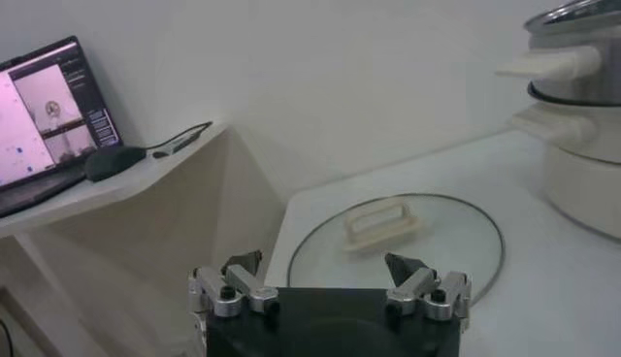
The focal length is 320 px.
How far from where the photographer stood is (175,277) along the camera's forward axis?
85.9 cm

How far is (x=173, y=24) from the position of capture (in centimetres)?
61.6

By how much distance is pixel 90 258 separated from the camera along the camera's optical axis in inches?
33.63

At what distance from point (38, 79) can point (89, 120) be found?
0.420 feet

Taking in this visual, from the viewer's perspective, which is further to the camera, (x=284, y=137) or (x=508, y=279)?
(x=284, y=137)

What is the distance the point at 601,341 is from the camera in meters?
0.246

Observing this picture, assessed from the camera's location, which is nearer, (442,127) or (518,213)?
(518,213)

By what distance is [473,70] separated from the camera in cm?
60.9

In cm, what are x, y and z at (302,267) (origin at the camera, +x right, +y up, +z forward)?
(-1.4, -12.5, 45.8)

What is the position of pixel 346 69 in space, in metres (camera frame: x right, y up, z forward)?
(0.068, 0.217, 0.626)

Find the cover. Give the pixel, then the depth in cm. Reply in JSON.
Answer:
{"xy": [398, 238], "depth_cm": 44.6}

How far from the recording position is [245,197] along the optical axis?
0.752 meters

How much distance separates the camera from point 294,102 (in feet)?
2.161

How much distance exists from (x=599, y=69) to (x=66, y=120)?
2.822ft

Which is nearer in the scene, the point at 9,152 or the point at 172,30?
the point at 172,30

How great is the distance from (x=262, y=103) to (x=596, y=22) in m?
0.528

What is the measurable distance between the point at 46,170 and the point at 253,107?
483 mm

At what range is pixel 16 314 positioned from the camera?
2.597ft
